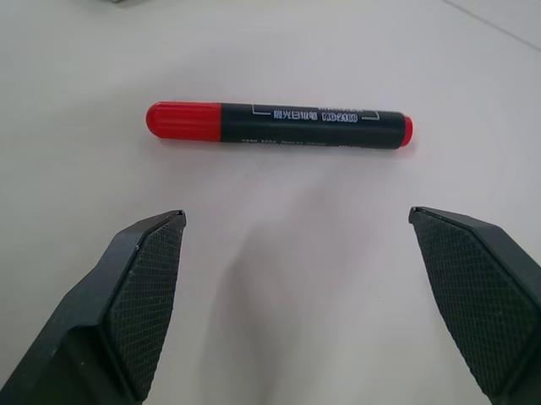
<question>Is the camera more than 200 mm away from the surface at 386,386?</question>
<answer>No.</answer>
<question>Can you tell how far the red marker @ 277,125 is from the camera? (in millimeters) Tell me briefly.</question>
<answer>144 mm or so.</answer>
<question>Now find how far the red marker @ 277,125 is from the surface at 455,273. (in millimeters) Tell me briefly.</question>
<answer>Straight line: 92 mm.</answer>
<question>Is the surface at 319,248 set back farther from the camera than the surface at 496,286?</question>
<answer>Yes.</answer>
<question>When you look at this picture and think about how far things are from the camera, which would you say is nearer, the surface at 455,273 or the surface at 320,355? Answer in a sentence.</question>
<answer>Pretty sure it's the surface at 455,273.</answer>
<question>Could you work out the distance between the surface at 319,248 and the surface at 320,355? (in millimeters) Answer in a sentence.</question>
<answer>That's roughly 37 mm.</answer>
